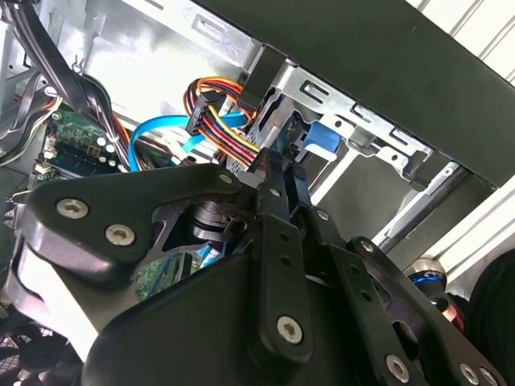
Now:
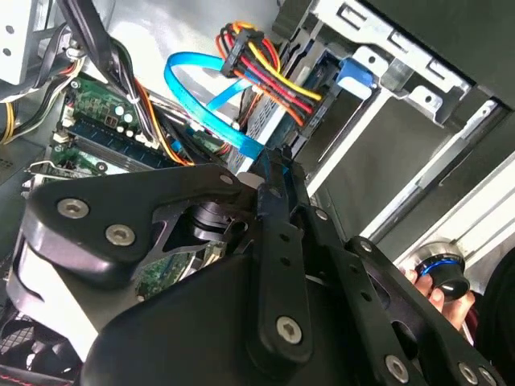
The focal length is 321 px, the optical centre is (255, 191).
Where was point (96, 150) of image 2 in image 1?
hidden
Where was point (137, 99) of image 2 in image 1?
[116, 138]
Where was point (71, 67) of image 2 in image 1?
[50, 102]
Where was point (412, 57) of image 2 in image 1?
[375, 125]
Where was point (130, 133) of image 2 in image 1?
[113, 163]
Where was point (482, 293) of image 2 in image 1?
[467, 299]
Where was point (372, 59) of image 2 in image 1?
[339, 123]
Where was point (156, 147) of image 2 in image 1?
hidden
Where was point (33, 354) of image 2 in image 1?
[19, 381]
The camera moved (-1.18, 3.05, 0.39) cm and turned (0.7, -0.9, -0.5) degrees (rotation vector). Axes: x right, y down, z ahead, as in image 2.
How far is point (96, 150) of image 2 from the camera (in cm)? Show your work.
In image 1: hidden, so can't triangulate
Depth by eye ≈ 29.8 cm
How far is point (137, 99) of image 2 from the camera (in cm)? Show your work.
In image 1: (116, 138)
Lens distortion: small
With the camera's turn undone = (116, 138) rotated by (-0.7, 0.9, 0.5) degrees = (123, 141)
Shift in y = 141 − 99 = 42 px
Pixels from centre = 141 − 191 = -50 px
Depth = (focal length × move down − pixels from centre × move ahead) / shift = (321 × 3.05 − (-50) × 0.39) / 42 = (979.05 − (-19.5)) / 42 = 998.55 / 42 = 23.8 cm
